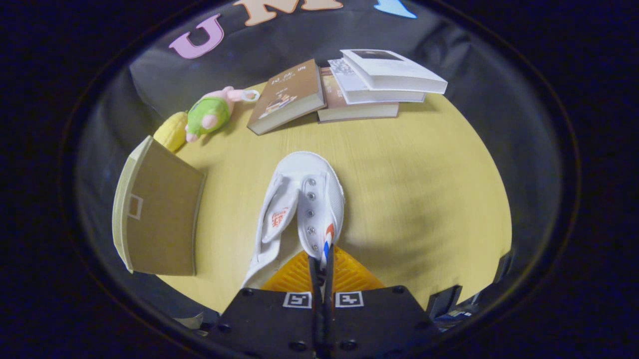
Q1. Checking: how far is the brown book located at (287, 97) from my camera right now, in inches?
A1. 10.7

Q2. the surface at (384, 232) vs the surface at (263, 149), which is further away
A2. surface at (263, 149)

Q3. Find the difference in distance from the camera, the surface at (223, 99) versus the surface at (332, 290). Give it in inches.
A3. 9.1

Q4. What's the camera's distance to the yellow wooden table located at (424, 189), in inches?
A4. 8.8

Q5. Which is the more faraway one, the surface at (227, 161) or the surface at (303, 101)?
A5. surface at (227, 161)

